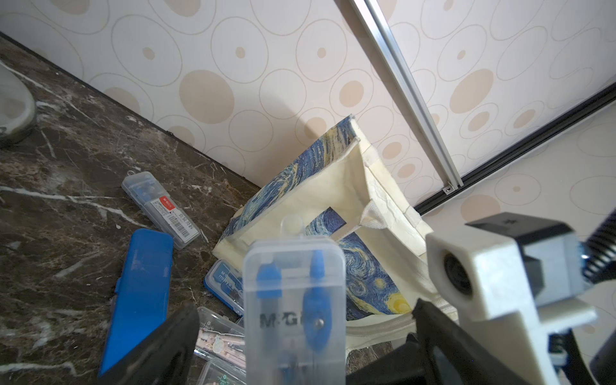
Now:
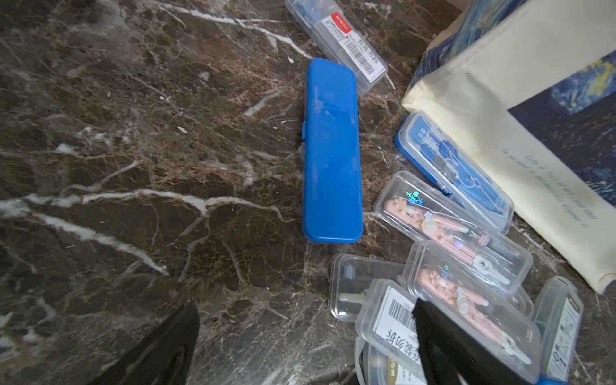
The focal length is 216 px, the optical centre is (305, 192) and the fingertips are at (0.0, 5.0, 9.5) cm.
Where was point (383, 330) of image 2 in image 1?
out of view
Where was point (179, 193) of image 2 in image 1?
out of view
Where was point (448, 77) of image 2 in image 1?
[235, 241]
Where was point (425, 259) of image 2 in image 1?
[208, 374]
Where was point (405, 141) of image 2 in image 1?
[209, 281]
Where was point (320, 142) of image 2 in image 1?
[131, 294]
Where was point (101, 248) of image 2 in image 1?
out of view
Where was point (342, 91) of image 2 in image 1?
[159, 251]
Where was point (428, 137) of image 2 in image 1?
[227, 277]
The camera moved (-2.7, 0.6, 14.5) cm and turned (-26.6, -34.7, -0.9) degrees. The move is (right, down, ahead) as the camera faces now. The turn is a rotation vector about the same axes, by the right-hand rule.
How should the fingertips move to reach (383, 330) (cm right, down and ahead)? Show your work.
In image 1: out of view, so can't triangulate
Depth ≈ 14.0 cm
Right of the camera ≈ 5.0 cm
Down from the camera ≈ 8.4 cm
From the fingertips = (right, down, depth) - fingertips = (5.0, 8.4, 14.0) - (0.0, 5.0, 9.5) = (5.0, 3.4, 4.5) cm
Between the fingers? no
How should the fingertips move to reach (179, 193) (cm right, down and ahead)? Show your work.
In image 1: out of view, so can't triangulate
Depth ≈ 15.5 cm
Right of the camera = (x - centre x) * depth / focal length = (179 - 305) * 15.5 / 216 = -9.0 cm
Down from the camera = (y - centre y) * depth / focal length = (193 - 192) * 15.5 / 216 = 0.1 cm
From the fingertips = (right, down, depth) - fingertips = (-9.0, 0.1, 15.5) - (0.0, 5.0, 9.5) = (-9.0, -4.9, 6.0) cm
Between the fingers? no
